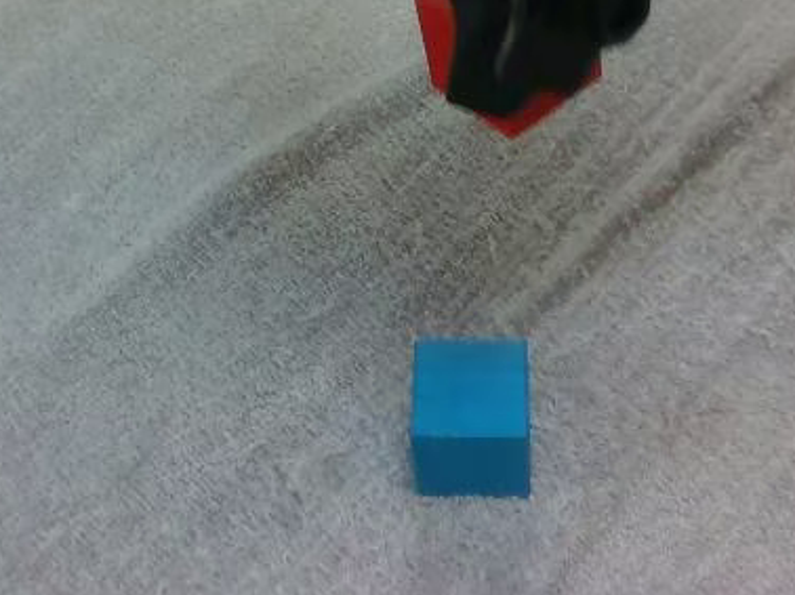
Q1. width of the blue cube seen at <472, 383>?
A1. Somewhere near 3.8 cm.

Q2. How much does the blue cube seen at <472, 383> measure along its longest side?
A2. around 5.4 cm

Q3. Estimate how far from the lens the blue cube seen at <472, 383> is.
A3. 43.4 cm, roughly.

